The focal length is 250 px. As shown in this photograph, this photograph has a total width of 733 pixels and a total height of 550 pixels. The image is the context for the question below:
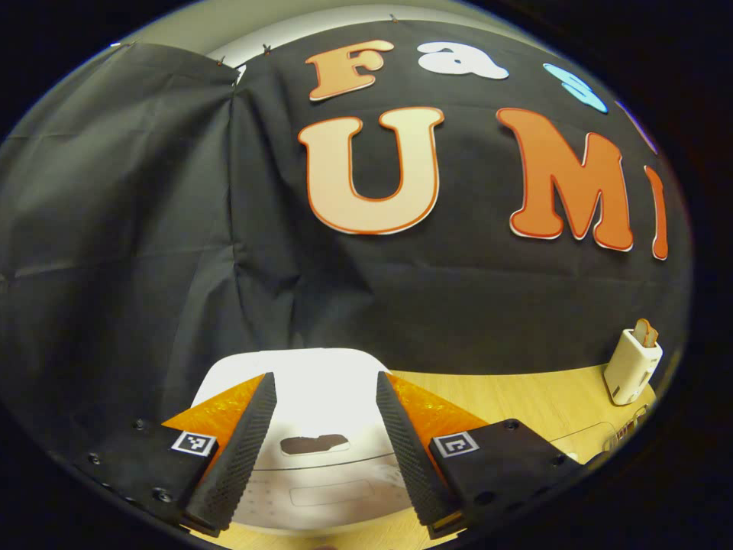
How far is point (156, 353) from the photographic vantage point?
278 mm

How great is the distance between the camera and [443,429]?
0.260 ft

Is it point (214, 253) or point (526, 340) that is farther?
point (214, 253)

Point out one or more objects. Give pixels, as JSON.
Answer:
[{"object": "white rice cooker", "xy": [311, 397]}, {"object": "toaster", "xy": [631, 367]}]

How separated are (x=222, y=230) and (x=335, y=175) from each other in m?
0.238

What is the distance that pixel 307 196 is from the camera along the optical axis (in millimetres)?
323

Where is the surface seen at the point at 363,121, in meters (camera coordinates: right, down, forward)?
(0.006, -0.223, 0.256)

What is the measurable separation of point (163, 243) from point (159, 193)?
0.097 meters

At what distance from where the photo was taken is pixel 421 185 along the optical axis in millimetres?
245

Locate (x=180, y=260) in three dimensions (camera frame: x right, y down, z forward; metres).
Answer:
(-0.300, -0.028, 0.313)

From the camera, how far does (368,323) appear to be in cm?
30.3

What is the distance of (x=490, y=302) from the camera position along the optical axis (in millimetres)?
240

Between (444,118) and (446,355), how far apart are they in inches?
12.48

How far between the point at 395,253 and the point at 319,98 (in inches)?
11.32

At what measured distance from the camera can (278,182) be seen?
35.4 cm

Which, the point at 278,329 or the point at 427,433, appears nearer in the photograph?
the point at 427,433

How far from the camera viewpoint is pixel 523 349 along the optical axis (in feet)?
0.758
